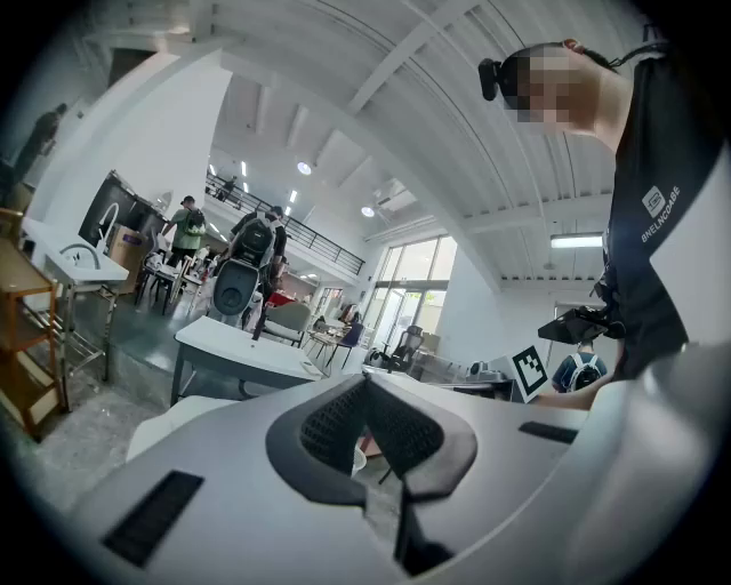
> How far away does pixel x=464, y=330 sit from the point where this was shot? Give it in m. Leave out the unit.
3.57
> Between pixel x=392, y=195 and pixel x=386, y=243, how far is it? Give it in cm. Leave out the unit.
250
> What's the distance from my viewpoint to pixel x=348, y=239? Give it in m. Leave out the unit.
7.65
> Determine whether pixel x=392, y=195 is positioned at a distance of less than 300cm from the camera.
nope
